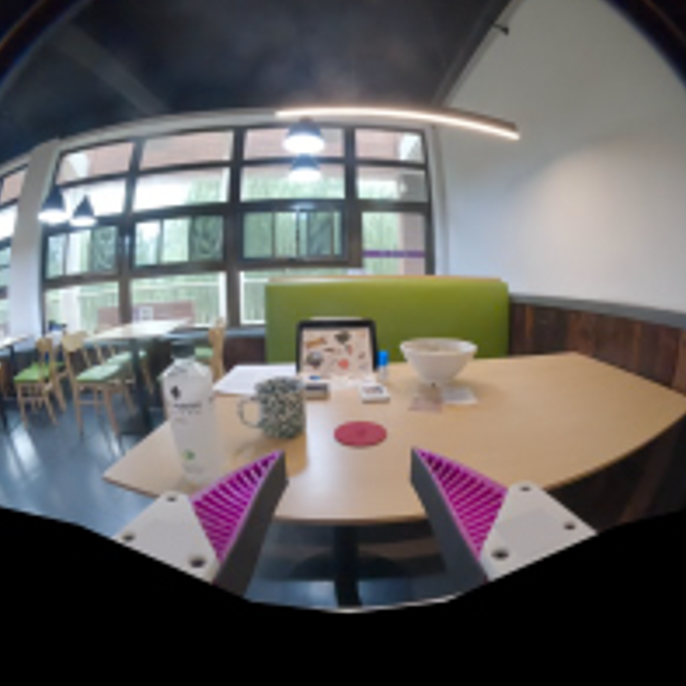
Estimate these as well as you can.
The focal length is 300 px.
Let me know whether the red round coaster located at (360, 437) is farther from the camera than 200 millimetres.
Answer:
yep
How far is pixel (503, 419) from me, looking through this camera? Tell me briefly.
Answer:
It's roughly 520 millimetres from the lens.
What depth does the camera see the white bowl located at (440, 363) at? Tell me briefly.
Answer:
The depth is 686 millimetres.
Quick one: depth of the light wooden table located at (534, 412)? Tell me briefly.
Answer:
The light wooden table located at (534, 412) sits about 529 millimetres away.
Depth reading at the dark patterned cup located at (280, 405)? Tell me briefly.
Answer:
Roughly 484 millimetres from the viewpoint.
